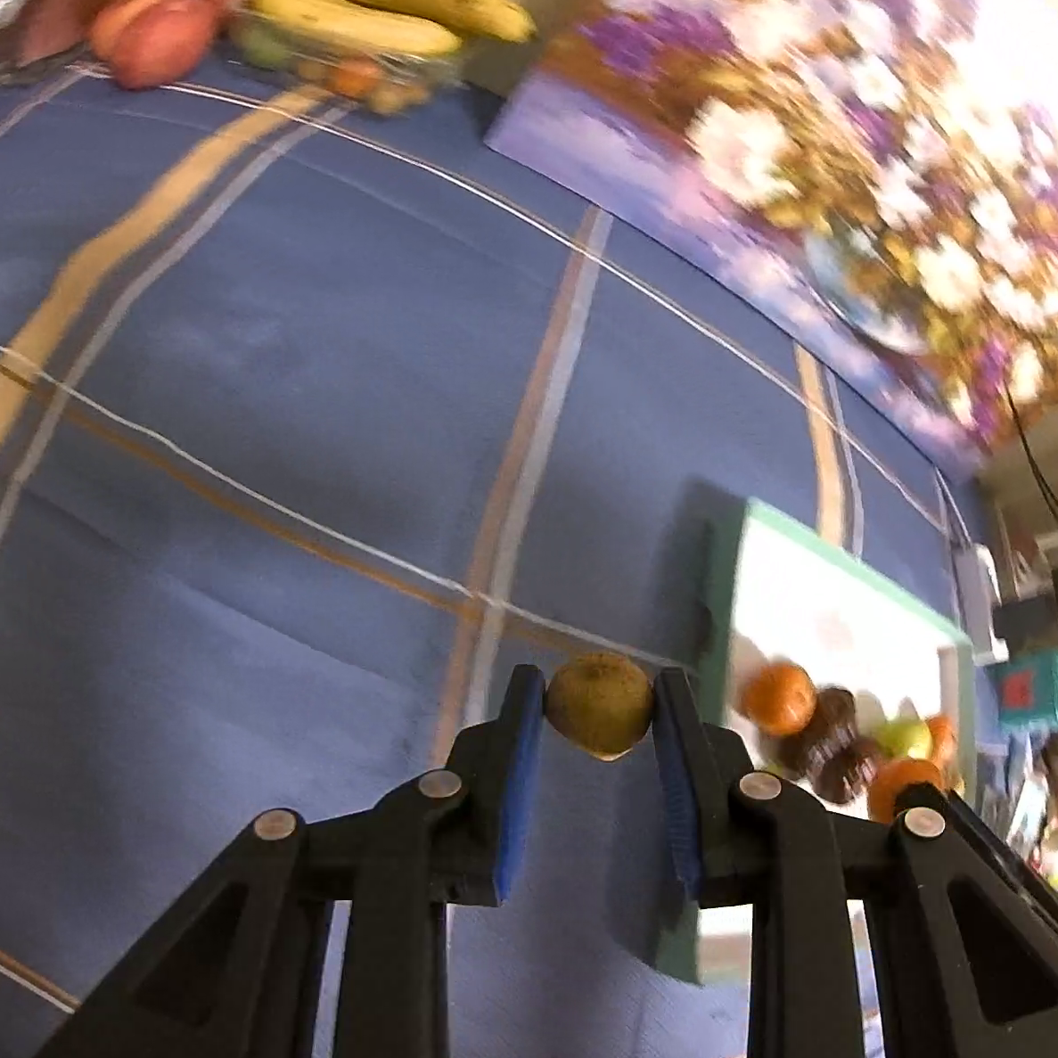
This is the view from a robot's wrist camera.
Is the small brownish-green round fruit located at [600, 695] positioned on the right or on the left of the flower painting, as seen in the image?
A) right
B) left
Answer: B
If the robot picked up the flower painting and carried it to the small brownish-green round fruit located at [600, 695], would that object end up farther from the camera or closer to it than where it started?
A) farther
B) closer
Answer: B
Which direction on screen, down or up, brings the flower painting to the small brownish-green round fruit located at [600, 695]?
A) up
B) down
Answer: B
Quick check: is the small brownish-green round fruit located at [600, 695] less than 0.01 m wide?
A) Yes
B) No
Answer: B
